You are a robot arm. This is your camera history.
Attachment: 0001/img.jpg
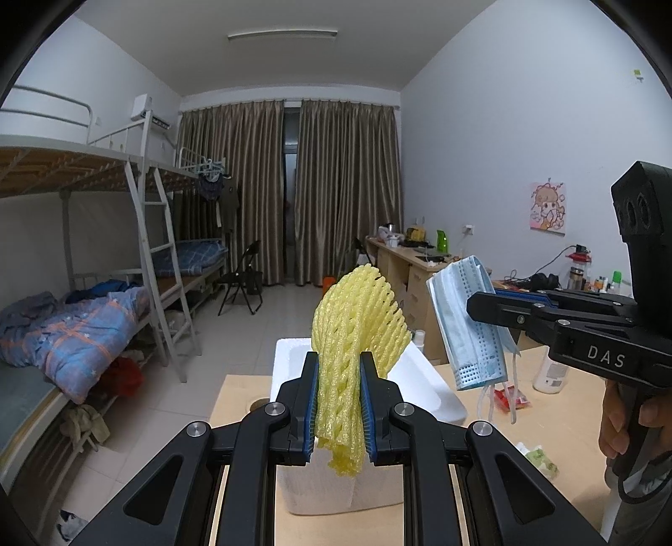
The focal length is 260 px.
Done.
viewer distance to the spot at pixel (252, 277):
10ft
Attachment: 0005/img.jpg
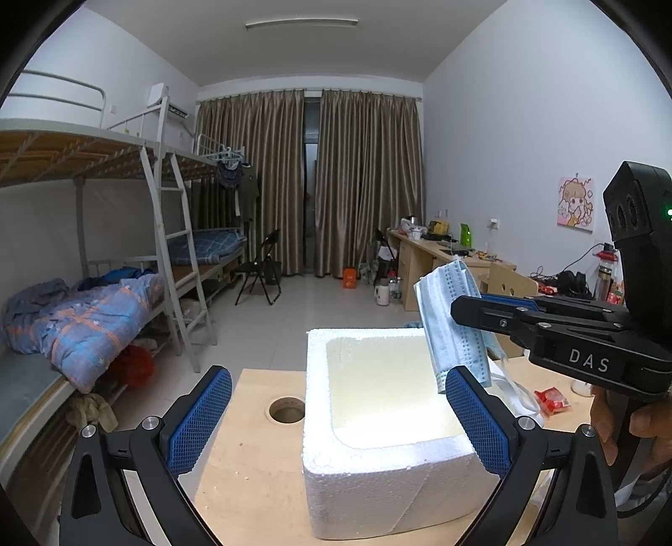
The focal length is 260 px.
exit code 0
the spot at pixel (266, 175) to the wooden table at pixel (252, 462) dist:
12ft
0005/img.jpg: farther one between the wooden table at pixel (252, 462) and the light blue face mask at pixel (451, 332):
The wooden table
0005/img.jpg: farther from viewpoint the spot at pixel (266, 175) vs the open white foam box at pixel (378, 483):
The spot at pixel (266, 175)
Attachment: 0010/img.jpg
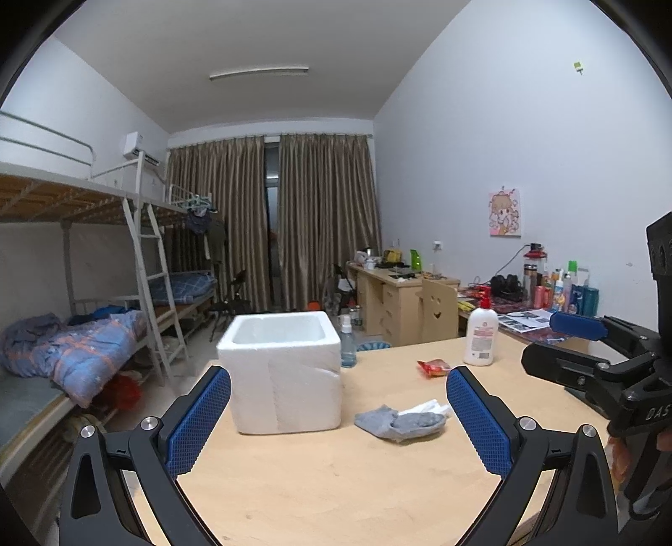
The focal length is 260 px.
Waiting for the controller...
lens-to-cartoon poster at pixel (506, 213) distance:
4ft
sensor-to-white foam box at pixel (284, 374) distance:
1ft
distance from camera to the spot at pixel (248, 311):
11ft
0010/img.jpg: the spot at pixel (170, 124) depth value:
9ft
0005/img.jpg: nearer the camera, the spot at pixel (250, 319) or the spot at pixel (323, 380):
The spot at pixel (323, 380)
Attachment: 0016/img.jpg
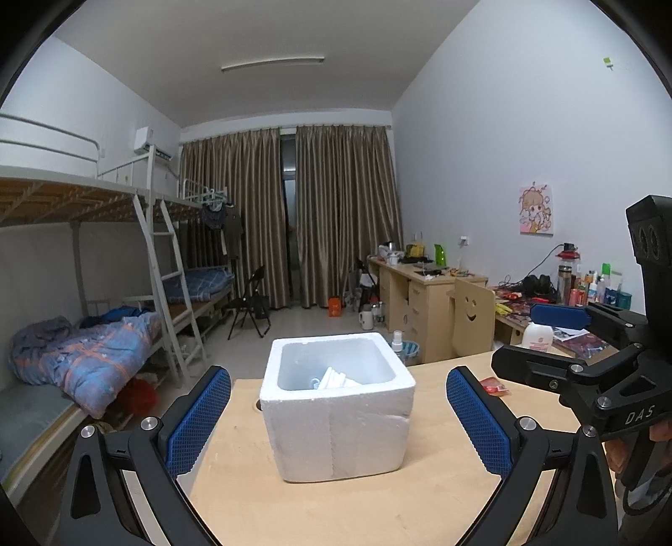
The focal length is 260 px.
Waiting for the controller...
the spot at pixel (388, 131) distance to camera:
11ft
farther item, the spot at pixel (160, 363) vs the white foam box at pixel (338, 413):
The spot at pixel (160, 363)
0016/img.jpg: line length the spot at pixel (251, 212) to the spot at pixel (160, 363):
8ft
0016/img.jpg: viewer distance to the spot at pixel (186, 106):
8ft
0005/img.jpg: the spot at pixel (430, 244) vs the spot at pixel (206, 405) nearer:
The spot at pixel (206, 405)
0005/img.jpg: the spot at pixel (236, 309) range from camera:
8ft
